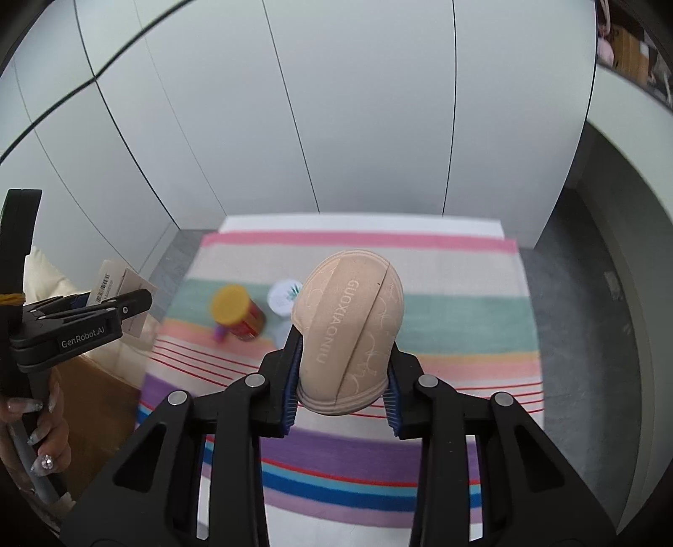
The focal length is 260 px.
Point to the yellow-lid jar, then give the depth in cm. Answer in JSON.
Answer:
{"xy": [236, 309], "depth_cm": 29.2}

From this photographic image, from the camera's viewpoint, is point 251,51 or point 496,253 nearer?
point 496,253

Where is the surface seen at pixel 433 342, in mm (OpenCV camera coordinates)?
(116, 93, 292)

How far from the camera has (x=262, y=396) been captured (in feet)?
0.231

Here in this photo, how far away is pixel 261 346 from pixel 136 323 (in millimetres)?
174

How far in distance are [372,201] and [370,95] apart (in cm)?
37.9

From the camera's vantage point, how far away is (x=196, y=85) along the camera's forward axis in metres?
0.557

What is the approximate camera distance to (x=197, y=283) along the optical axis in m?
0.406

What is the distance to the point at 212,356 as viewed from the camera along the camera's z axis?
31.9 cm

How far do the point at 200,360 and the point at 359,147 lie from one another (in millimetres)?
677

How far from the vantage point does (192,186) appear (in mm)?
902

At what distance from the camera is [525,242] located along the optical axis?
34.75 inches

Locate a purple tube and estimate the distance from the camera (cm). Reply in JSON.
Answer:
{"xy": [219, 333], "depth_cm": 34.1}

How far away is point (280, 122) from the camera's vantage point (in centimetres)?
66.8

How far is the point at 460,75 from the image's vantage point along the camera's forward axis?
1.550 feet

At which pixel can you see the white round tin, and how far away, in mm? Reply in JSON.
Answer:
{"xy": [284, 297], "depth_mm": 345}

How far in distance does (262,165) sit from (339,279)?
0.823 metres

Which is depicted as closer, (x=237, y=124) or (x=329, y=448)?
(x=329, y=448)

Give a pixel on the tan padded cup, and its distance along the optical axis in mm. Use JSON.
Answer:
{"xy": [349, 324], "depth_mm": 90}

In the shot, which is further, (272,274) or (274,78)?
(274,78)

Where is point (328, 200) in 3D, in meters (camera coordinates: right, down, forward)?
(-0.031, -0.230, 0.897)
